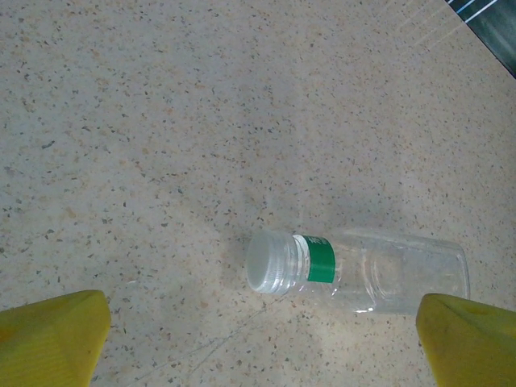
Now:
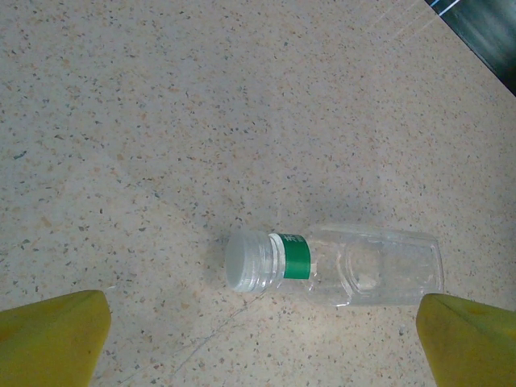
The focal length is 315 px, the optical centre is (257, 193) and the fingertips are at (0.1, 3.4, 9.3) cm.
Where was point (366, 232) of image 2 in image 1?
[392, 238]
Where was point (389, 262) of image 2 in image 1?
[412, 270]
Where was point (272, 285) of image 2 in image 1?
[294, 287]
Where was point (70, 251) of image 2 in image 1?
[93, 243]
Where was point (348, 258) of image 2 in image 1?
[373, 263]
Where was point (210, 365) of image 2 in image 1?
[228, 367]
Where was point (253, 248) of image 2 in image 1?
[278, 249]
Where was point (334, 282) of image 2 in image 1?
[355, 288]
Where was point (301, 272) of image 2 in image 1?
[325, 276]
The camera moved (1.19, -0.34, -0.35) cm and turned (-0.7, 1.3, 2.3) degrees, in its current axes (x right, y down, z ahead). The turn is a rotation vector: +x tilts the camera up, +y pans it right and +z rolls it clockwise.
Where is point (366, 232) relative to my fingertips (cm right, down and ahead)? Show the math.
In image 1: (392, 238)
Lens distortion: small
Corrected for the turn = (392, 238) rotated by (0.7, -1.3, -2.3) degrees = (385, 228)
Parallax in x = 385 − 366 = 19 px
Pixels from centre = 385 − 257 = 128 px
Depth = (focal length × move right − pixels from centre × move ahead) ÷ parallax = (315 × 1.19 − 128 × (-0.35)) ÷ 19 = (374.85 − (-44.8)) ÷ 19 = 419.65 ÷ 19 = 22.1 cm
Right of the camera = (x − centre x) × depth ÷ focal length = (366 − 257) × 22.1 ÷ 315 = 7.6 cm
Down from the camera = (y − centre y) × depth ÷ focal length = (232 − 193) × 22.1 ÷ 315 = 2.7 cm
From the fingertips = (right, down, depth) − fingertips = (7.6, 2.7, 22.1) − (0.1, 3.4, 9.3) = (7.5, -0.7, 12.8) cm
Between the fingers? no
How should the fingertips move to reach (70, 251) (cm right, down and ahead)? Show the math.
In image 1: (93, 243)
Lens distortion: small
Corrected for the turn = (93, 243) rotated by (0.7, -1.3, -2.3) degrees = (86, 246)
Parallax in x = 86 − 70 = 16 px
Pixels from centre = 86 − 257 = -171 px
Depth = (focal length × move right − pixels from centre × move ahead) ÷ parallax = (315 × 1.19 − (-171) × (-0.35)) ÷ 16 = (374.85 − 59.85) ÷ 16 = 315 ÷ 16 = 19.7 cm
Right of the camera ≈ -11.9 cm
Down from the camera ≈ 3.7 cm
From the fingertips = (right, down, depth) − fingertips = (-11.9, 3.7, 19.7) − (0.1, 3.4, 9.3) = (-12.0, 0.3, 10.4) cm
Between the fingers? no
